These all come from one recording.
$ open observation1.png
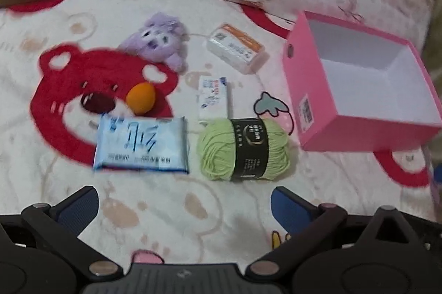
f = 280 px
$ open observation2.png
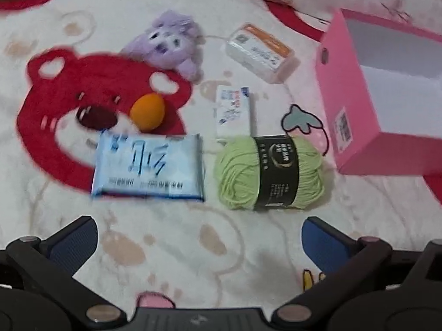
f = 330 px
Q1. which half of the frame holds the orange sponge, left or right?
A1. left

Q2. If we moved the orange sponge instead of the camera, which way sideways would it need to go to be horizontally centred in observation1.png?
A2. right

